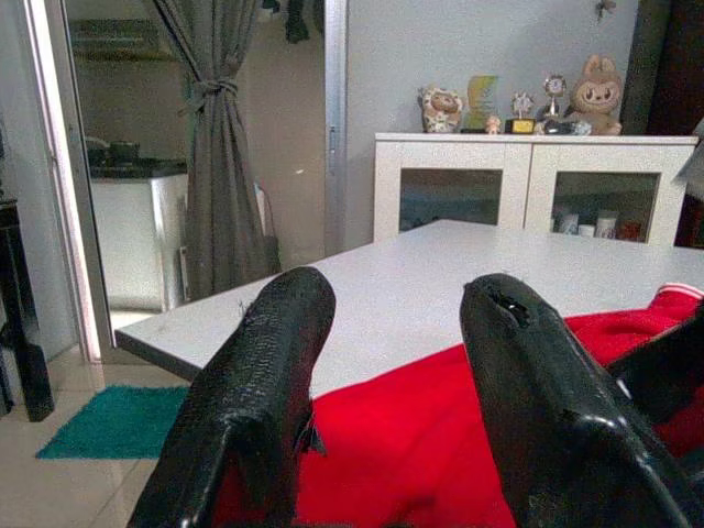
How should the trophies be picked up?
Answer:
Grip each one gently by its base and lift it straight up without knocking its neighbours.
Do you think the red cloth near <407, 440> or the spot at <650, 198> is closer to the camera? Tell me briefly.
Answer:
The red cloth near <407, 440> is nearer.
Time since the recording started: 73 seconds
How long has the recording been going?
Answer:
73 seconds
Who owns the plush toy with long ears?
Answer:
Can't tell from the photo
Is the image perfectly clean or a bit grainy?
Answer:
A bit grainy
